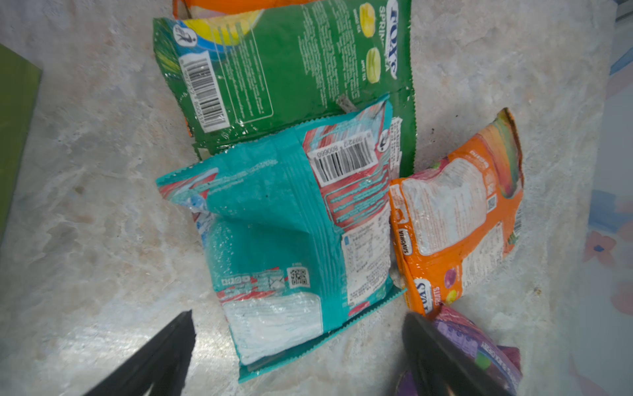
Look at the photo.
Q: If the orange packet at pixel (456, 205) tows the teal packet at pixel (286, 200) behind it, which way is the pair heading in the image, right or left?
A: right
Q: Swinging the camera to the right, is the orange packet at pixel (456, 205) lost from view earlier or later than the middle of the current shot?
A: later
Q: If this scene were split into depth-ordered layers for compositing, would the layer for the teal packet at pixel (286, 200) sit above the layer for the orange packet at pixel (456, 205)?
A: yes
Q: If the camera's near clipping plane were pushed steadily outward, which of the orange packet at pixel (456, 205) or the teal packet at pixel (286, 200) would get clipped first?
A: the teal packet
